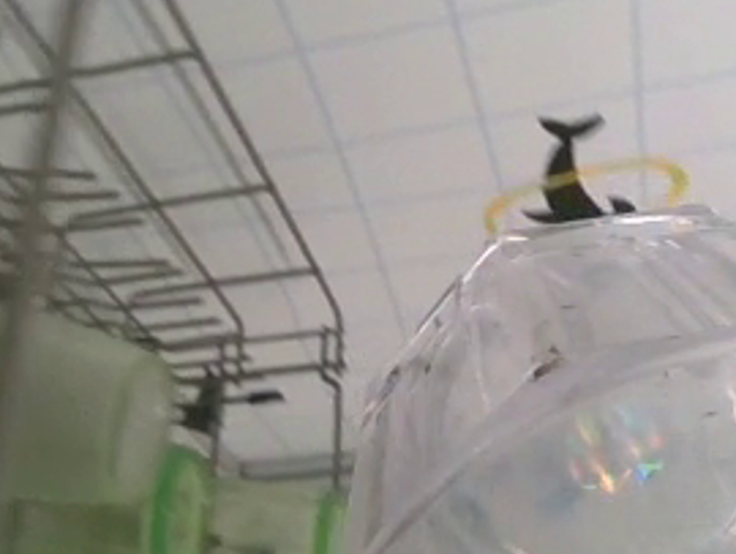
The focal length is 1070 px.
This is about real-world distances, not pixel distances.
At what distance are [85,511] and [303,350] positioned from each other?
400 millimetres

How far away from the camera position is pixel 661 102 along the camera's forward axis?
0.620 meters

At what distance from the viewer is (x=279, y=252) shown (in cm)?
73.1

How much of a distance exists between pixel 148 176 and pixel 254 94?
10.2 centimetres

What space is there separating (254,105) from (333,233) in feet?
0.434

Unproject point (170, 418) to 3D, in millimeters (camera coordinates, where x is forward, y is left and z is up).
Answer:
(424, 79, -57)

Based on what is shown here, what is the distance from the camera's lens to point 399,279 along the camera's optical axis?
0.766m

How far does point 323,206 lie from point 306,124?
8.0cm

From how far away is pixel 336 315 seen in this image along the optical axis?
2.558 feet

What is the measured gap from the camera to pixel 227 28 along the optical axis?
22.04 inches

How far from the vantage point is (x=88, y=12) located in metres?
0.549

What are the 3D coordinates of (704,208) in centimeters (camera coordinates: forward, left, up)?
(70.3, -21.7, 4.4)

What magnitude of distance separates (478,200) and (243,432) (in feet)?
1.256

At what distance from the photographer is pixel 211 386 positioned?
2.274 ft

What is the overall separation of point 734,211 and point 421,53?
0.257 m

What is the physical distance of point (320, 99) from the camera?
1.995 ft

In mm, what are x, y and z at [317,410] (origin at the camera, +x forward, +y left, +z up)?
(934, 45, -117)

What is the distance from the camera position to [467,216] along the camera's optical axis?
705 mm
